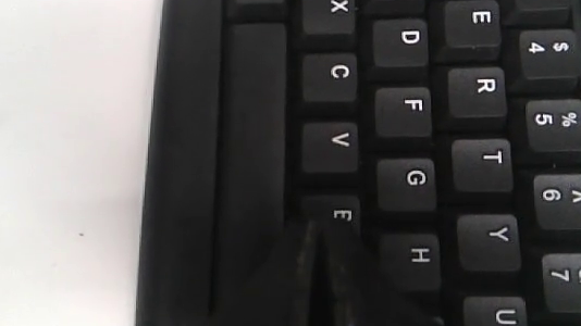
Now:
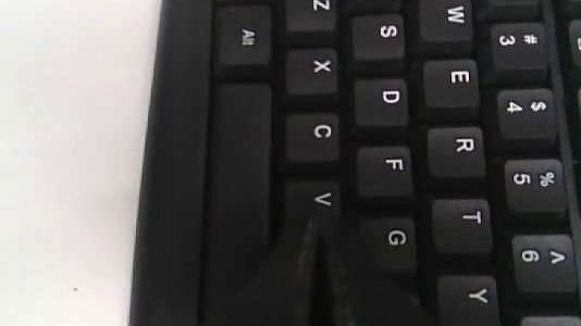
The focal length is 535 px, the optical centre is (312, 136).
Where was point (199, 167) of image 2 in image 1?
[213, 108]
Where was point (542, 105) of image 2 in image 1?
[564, 46]
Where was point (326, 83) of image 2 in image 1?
[344, 23]
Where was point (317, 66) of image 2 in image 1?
[334, 6]
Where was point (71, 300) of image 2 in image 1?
[78, 245]
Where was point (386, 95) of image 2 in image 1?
[406, 36]
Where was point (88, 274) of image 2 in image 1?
[96, 219]
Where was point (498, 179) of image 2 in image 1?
[520, 120]
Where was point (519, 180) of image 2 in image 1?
[541, 121]
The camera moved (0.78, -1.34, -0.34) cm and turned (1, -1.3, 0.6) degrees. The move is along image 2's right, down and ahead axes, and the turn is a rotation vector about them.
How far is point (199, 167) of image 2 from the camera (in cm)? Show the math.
Same point in image 1: (213, 108)
Lens distortion: small
With the camera's turn undone = (213, 108) rotated by (-1, 1.3, -0.6) degrees = (225, 118)
Disparity in y = 118 − 167 = -49 px
Pixels from centre = 118 − 136 = -18 px
Depth = (focal length × move down − pixels from centre × move ahead) ÷ disparity = (535 × (-1.34) − (-18) × (-0.34)) ÷ (-49) = (-716.9 − 6.12) ÷ (-49) = -723.02 ÷ (-49) = 14.8 cm
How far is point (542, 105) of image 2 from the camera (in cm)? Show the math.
Same point in image 1: (564, 46)
Lens distortion: small
With the camera's turn undone = (564, 46) rotated by (-1, 1.3, -0.6) degrees = (577, 52)
Disparity in y = 52 − 105 = -53 px
Pixels from centre = 52 − 136 = -84 px
Depth = (focal length × move down − pixels from centre × move ahead) ÷ disparity = (535 × (-1.34) − (-84) × (-0.34)) ÷ (-53) = (-716.9 − 28.56) ÷ (-53) = -745.46 ÷ (-53) = 14.1 cm
